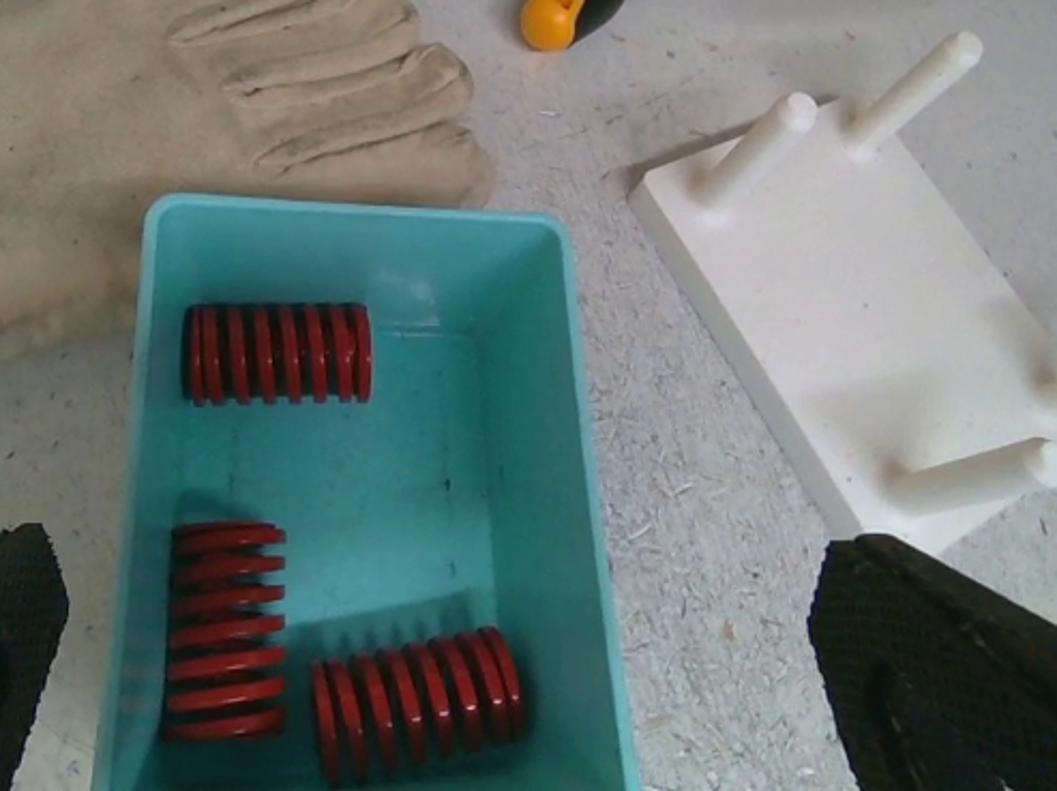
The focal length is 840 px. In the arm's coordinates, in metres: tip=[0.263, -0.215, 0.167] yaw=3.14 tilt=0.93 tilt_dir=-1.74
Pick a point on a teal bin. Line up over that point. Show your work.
Teal bin: at (438, 513)
Where the gripper would land: (337, 651)
Offset right in the picture: about 0.030 m
Offset up in the picture: about 0.040 m
Picture right, in the arm's axes = (cos(yaw), sin(yaw)) = (cos(3.14), sin(3.14)) = (-1.000, 0.002)
Picture up, in the arm's axes = (-sin(yaw), cos(yaw)) = (-0.002, -1.000)
Move = offset right * picture right + offset up * picture up = 0.030 * (-1.000, 0.002) + 0.040 * (-0.002, -1.000) = (-0.030, -0.040) m
New position = tip + move = (0.263, -0.215) + (-0.030, -0.040) = (0.233, -0.255) m
Distance to move = sqrt((-0.030)^2 + (-0.040)^2) = 0.050 m
Lined up before moving (within 0.02 m)? 0.050 >= 0.02, so no
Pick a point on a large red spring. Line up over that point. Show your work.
Large red spring: at (429, 697)
Where the gripper would land: (337, 651)
Offset right in the picture: about 0.022 m
Offset up in the picture: about -0.011 m
Picture right, in the arm's axes = (cos(yaw), sin(yaw)) = (cos(3.14), sin(3.14)) = (-1.000, 0.002)
Picture up, in the arm's axes = (-sin(yaw), cos(yaw)) = (-0.002, -1.000)
Move = offset right * picture right + offset up * picture up = 0.022 * (-1.000, 0.002) + (-0.011) * (-0.002, -1.000) = (-0.022, 0.011) m
New position = tip + move = (0.263, -0.215) + (-0.022, 0.011) = (0.241, -0.204) m
Distance to move = sqrt((-0.022)^2 + 0.011^2) = 0.025 m
Lined up before moving (within 0.02 m)? 0.025 >= 0.02, so no
